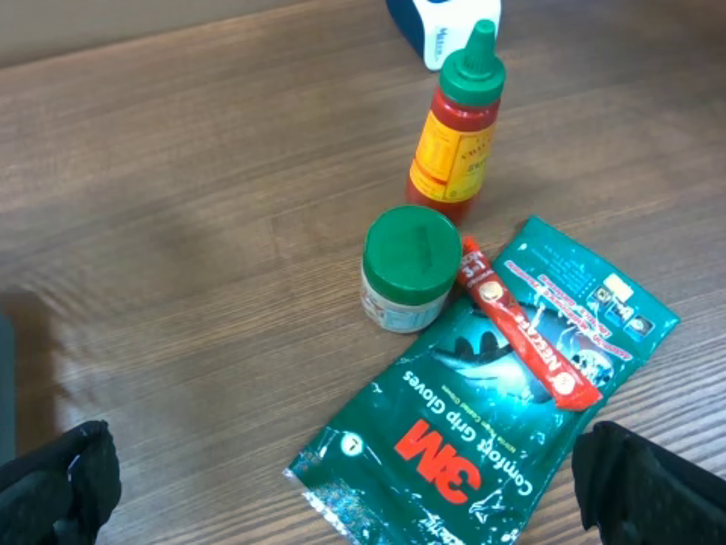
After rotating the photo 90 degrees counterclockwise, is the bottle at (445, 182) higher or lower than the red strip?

Lower

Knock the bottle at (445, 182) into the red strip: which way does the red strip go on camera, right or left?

Right

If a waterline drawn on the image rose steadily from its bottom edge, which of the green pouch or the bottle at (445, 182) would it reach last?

The bottle

